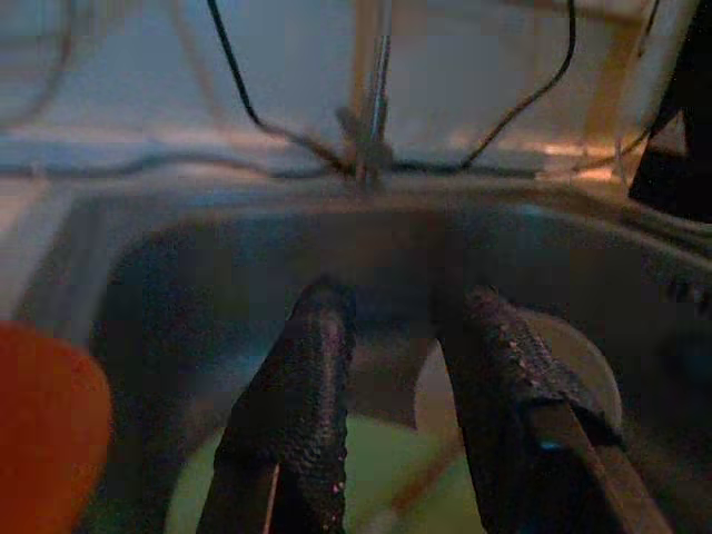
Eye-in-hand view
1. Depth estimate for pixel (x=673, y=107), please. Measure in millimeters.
464 millimeters
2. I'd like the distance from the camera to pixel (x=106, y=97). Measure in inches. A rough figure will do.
15 inches
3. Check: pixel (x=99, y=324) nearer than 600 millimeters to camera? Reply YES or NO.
YES
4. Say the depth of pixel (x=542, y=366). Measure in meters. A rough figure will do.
0.07 meters
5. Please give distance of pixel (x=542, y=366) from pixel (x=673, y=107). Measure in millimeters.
529 millimeters
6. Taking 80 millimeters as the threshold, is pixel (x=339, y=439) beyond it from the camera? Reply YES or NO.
NO
